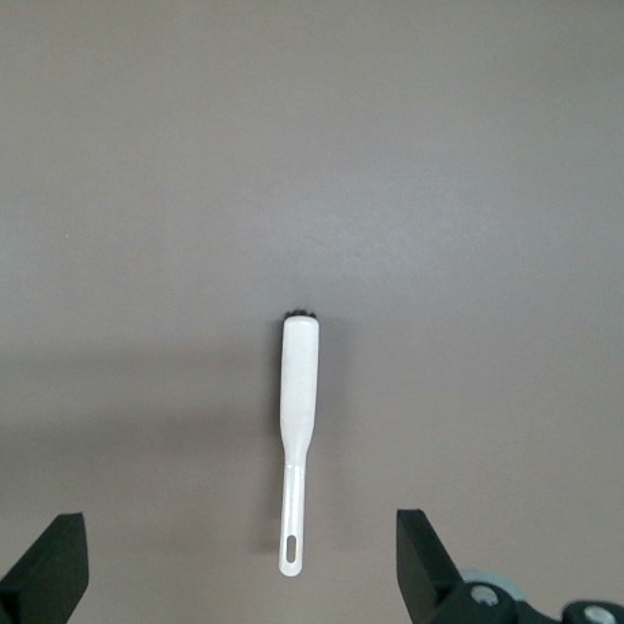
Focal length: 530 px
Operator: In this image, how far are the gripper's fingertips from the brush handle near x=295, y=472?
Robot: about 423 mm
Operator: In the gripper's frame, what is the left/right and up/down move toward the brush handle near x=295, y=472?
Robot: 35 mm to the right / 144 mm down
